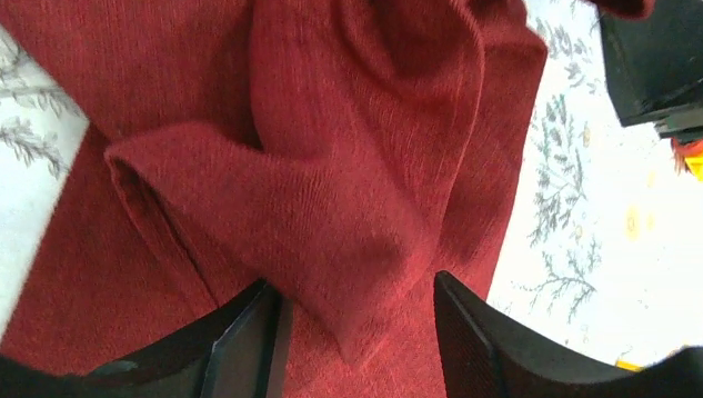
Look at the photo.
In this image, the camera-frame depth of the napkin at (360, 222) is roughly 128 millimetres.
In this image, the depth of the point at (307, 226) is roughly 117 millimetres.
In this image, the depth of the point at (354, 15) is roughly 170 millimetres.
